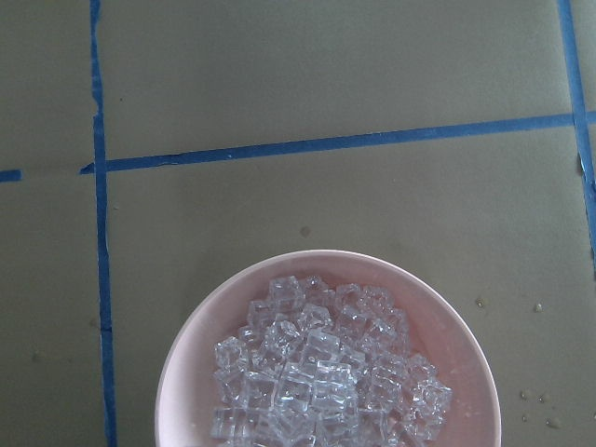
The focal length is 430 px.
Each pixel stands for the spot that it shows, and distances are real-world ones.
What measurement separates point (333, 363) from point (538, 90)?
0.278m

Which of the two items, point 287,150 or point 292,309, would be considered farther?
point 287,150

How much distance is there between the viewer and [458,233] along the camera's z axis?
353 mm

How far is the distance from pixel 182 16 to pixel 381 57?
179 mm

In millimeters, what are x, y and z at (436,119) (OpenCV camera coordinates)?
(115, -86, 360)

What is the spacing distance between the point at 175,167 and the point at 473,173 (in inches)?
9.89

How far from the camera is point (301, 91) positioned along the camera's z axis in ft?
1.212

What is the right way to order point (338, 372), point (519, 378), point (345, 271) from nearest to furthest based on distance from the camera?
point (345, 271)
point (338, 372)
point (519, 378)

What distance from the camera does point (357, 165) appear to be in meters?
0.362

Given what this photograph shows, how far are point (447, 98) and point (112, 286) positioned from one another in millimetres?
325

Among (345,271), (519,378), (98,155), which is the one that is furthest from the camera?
(98,155)

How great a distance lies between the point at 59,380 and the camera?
1.193 feet

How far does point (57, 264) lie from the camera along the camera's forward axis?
0.372 metres

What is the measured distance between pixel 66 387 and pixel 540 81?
1.553 feet

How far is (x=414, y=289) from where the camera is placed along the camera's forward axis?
0.857 ft

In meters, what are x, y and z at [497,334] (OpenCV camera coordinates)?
(0.159, 0.090, 0.345)

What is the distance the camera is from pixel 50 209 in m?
0.376

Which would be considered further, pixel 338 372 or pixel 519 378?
pixel 519 378

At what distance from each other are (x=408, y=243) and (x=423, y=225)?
0.019 metres

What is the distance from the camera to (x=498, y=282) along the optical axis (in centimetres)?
34.8

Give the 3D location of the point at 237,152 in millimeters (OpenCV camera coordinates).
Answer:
(-53, -60, 369)

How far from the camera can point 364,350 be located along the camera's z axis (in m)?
0.310

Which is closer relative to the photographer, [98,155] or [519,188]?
[519,188]
